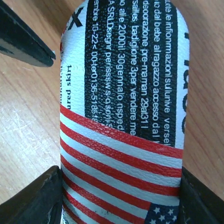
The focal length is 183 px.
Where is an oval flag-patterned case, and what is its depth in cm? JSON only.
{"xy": [122, 93], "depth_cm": 7.0}
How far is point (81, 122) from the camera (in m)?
0.076
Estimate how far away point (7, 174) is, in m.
0.121
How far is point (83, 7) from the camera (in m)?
0.077
